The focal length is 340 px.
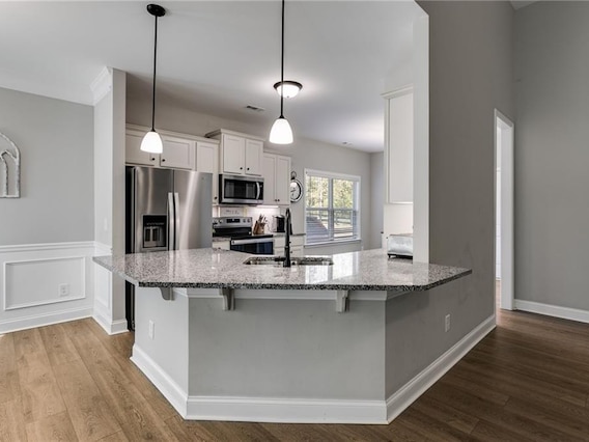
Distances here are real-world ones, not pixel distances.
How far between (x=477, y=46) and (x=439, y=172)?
151cm

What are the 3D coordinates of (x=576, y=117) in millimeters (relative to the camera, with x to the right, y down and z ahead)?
(3020, -1106, 3671)

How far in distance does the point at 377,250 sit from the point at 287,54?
1.95 m

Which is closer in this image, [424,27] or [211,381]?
[211,381]

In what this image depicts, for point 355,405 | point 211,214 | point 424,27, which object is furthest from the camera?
point 211,214

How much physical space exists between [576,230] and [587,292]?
0.65 meters

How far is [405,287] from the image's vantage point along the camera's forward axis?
158cm

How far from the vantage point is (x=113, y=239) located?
3.37 m

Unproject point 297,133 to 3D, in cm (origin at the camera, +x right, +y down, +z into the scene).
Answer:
(5, -156, 614)

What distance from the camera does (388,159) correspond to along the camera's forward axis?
2.89 metres

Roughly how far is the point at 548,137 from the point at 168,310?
4.28 meters

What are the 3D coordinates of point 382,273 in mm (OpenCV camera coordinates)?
(492, 294, 1925)

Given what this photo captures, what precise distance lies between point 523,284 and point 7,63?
5865mm

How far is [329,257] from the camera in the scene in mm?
2516

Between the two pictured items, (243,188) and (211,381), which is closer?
(211,381)

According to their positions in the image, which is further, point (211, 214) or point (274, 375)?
point (211, 214)

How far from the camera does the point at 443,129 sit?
2.54 metres

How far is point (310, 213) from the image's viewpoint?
22.3 feet

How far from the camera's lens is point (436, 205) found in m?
2.45

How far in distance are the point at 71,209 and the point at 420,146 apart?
375 cm

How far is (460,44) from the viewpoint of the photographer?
280cm

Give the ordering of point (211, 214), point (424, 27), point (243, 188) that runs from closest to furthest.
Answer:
1. point (424, 27)
2. point (211, 214)
3. point (243, 188)

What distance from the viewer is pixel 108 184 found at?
351 centimetres
